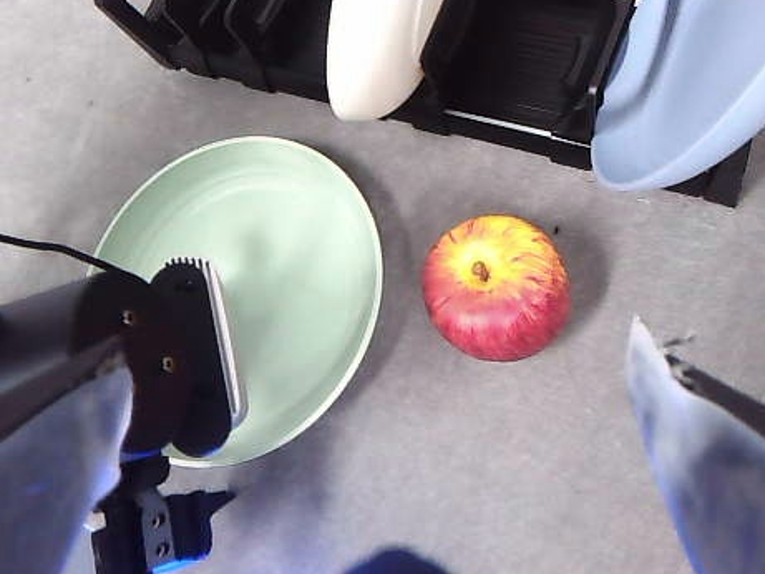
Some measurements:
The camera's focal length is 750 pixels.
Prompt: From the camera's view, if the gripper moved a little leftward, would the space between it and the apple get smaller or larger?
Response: Larger.

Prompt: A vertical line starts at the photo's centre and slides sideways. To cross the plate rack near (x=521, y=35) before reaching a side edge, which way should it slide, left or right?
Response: Right.

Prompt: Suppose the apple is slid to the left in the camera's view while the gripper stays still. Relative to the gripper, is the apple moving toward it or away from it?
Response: Toward it.

